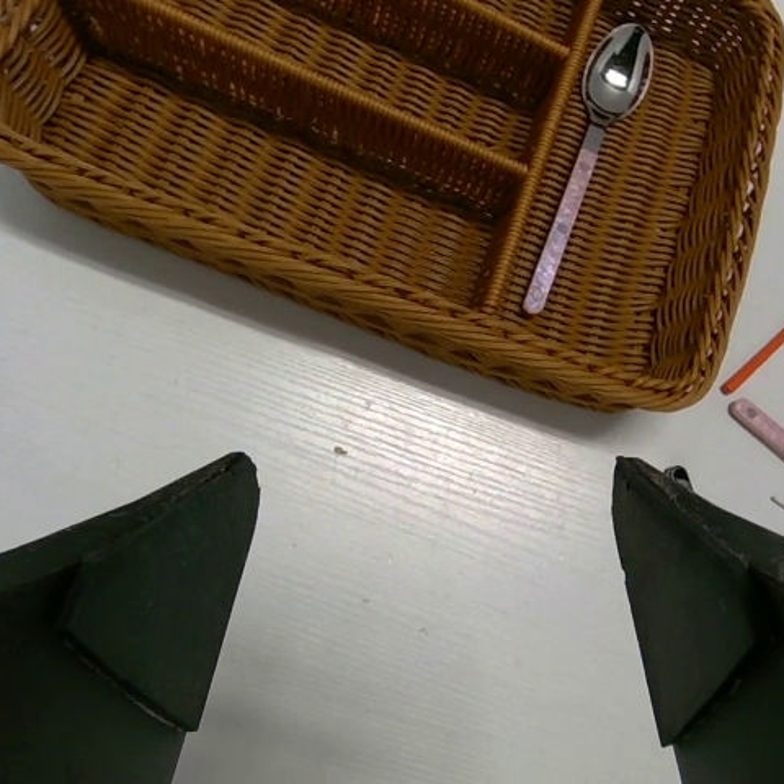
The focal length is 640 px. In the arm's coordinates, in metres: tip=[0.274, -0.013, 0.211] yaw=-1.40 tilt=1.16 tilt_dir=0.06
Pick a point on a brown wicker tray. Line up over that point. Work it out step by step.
Brown wicker tray: pixel (353, 302)
Where the gripper would land: (354, 525)
Error right in the image ≈ -0.009 m
Error up in the image ≈ 0.102 m
Image right, in the arm's axes = (cos(yaw), sin(yaw)) = (cos(-1.40), sin(-1.40)) = (0.170, -0.985)
Image up, in the arm's axes = (-sin(yaw), cos(yaw)) = (0.985, 0.170)
Move = error right × image right + error up × image up = -0.009 × (0.170, -0.985) + 0.102 × (0.985, 0.170) = (0.099, 0.026) m
Goal = tip + move = (0.274, -0.013) + (0.099, 0.026) = (0.373, 0.013) m
Distance to move = √(0.099² + 0.026²) = 0.102 m
Already lined up (within 0.02 m)? 0.102 ≥ 0.02, so no
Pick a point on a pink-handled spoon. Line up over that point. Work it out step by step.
Pink-handled spoon: pixel (579, 180)
Where the gripper would land: (354, 525)
Error right in the image ≈ 0.126 m
Error up in the image ≈ 0.209 m
Image right, in the arm's axes = (cos(yaw), sin(yaw)) = (cos(-1.40), sin(-1.40)) = (0.170, -0.985)
Image up, in the arm's axes = (-sin(yaw), cos(yaw)) = (0.985, 0.170)
Move = error right × image right + error up × image up = 0.126 × (0.170, -0.985) + 0.209 × (0.985, 0.170) = (0.227, -0.089) m
Goal = tip + move = (0.274, -0.013) + (0.227, -0.089) = (0.501, -0.102) m
Distance to move = √(0.227² + (-0.089)²) = 0.244 m
Already lined up (within 0.02 m)? 0.244 ≥ 0.02, so no
